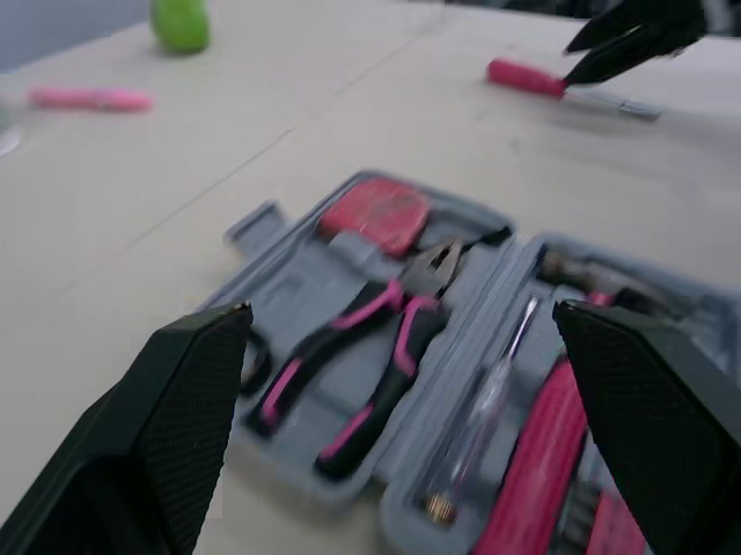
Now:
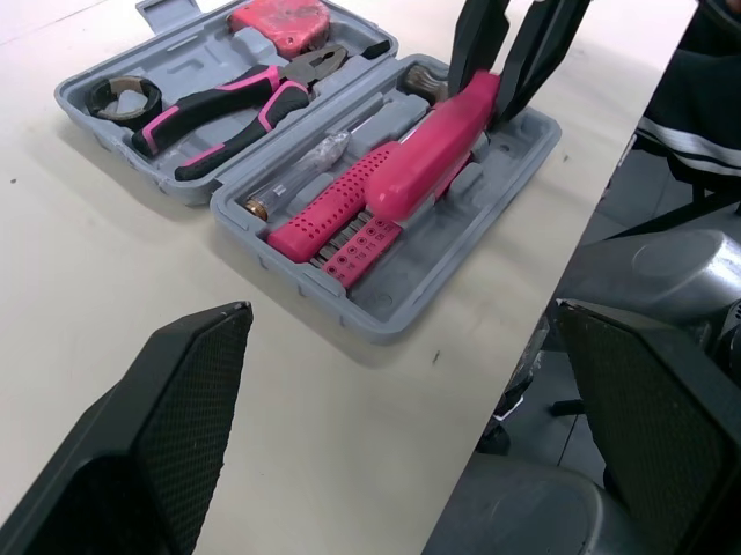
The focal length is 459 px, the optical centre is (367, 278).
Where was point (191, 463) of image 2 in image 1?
on the gripper
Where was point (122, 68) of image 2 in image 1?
hidden
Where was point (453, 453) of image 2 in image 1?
out of view
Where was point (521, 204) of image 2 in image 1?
out of view
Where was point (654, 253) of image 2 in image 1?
out of view
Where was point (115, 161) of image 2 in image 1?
hidden
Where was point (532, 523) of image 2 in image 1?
out of view
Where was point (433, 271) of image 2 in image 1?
out of view
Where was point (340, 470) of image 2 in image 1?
out of view
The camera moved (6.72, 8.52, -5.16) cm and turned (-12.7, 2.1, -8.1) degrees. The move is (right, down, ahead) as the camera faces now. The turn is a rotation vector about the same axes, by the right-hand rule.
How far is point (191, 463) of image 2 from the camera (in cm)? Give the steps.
In image 1: it moves with the camera, so can't triangulate
Depth ≈ 7.1 cm
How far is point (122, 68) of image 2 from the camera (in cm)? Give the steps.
In image 1: hidden, so can't triangulate
Depth ≈ 28.0 cm
